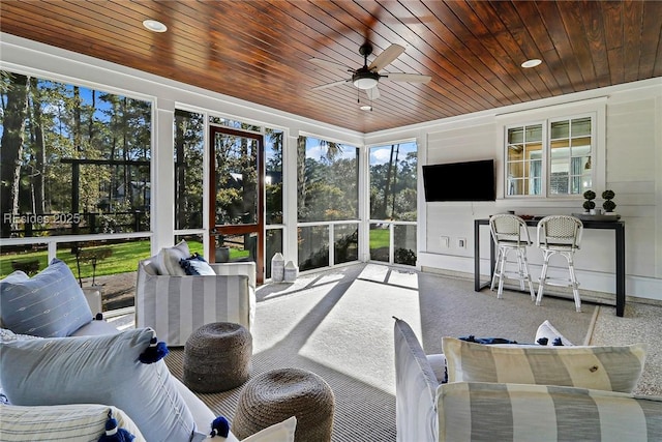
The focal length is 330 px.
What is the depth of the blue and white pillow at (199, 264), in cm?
298.8
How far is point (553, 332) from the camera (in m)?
1.37
